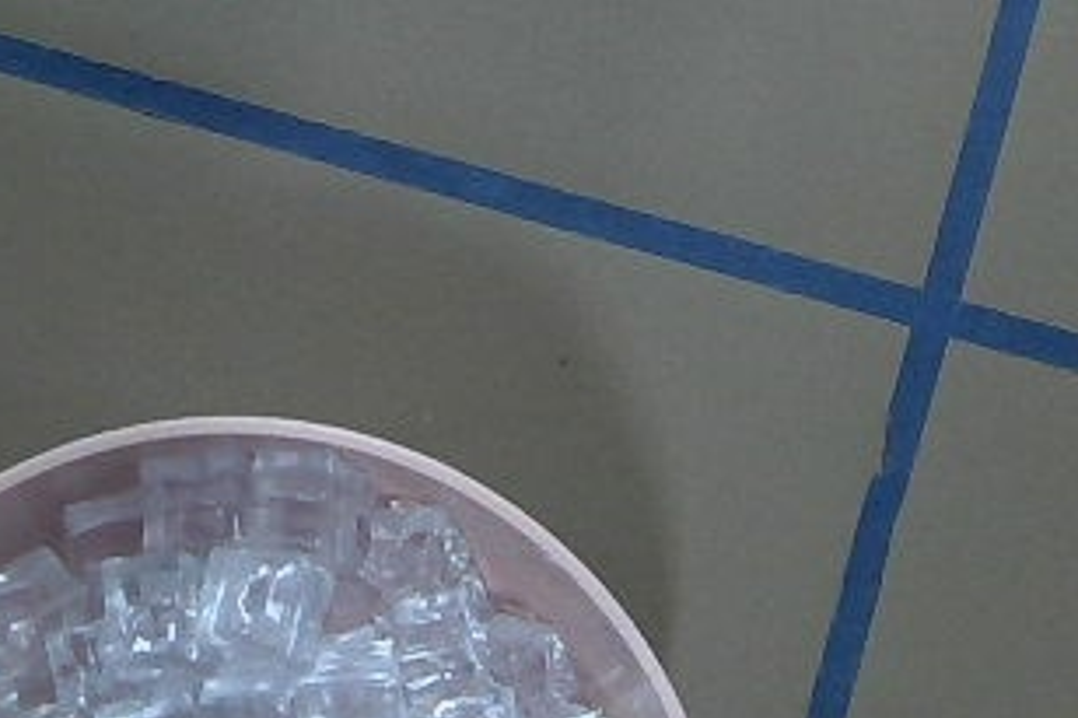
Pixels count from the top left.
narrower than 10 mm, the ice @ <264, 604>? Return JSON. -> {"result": false}
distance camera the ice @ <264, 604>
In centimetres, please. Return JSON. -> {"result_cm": 35.9}
